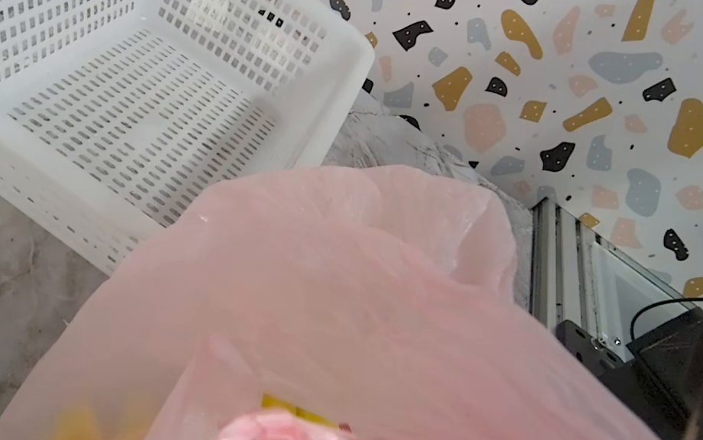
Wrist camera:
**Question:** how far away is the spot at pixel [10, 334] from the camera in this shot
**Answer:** 26.0 cm

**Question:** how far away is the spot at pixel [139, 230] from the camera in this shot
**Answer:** 23.0 cm

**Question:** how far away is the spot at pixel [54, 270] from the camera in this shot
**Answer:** 29.7 cm

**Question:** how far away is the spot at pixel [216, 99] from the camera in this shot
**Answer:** 48.7 cm

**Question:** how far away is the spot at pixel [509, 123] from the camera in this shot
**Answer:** 72.8 cm

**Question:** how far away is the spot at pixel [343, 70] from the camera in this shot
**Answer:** 47.8 cm

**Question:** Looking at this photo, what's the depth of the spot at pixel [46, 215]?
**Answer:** 28.3 cm

